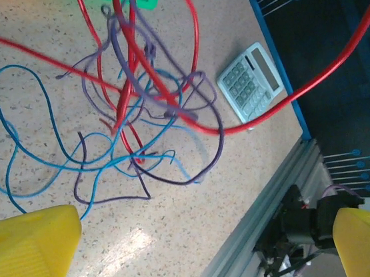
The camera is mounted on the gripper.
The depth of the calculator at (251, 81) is 49.5 centimeters.
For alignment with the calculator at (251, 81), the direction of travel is right.
